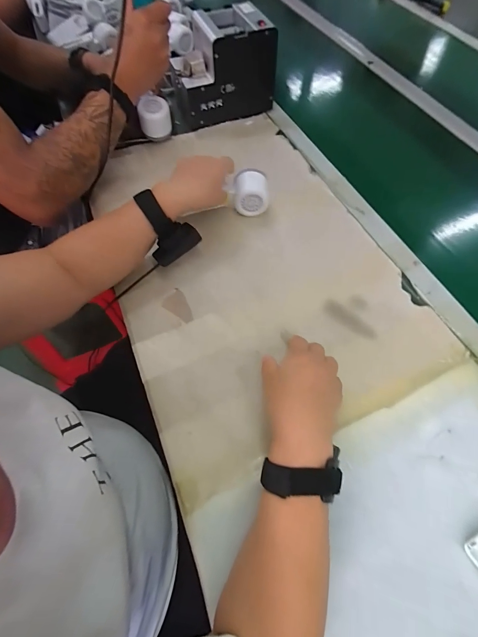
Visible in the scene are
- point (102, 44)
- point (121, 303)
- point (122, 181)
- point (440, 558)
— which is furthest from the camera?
point (102, 44)

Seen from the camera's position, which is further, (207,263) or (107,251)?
(207,263)

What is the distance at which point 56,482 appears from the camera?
0.248 m

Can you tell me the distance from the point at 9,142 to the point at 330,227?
47.1 centimetres

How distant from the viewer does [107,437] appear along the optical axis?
41.1 centimetres

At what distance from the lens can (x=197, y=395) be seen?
38.7cm

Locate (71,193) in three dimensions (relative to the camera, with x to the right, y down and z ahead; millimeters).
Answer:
(-251, -187, 471)

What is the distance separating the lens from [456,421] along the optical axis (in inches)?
14.56

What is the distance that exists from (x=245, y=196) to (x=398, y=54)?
103.8 cm

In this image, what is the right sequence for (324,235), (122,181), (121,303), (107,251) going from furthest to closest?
(122,181), (324,235), (121,303), (107,251)

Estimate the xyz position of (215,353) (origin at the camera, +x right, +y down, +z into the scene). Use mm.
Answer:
(-30, 45, 411)

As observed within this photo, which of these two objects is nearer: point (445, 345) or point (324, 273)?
point (445, 345)

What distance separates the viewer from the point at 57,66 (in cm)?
62.7

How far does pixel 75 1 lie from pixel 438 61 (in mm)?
1021

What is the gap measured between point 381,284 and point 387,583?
35.4 centimetres

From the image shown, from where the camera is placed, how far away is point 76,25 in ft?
2.463

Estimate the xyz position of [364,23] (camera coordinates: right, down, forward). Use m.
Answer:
(0.439, -1.036, 1.108)

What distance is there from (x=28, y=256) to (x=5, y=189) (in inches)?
5.25

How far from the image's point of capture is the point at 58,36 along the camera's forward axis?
755 millimetres

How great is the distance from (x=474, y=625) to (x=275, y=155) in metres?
0.686

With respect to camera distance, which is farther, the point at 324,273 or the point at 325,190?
the point at 325,190

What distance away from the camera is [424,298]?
0.455 metres

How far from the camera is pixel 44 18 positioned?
2.565 ft
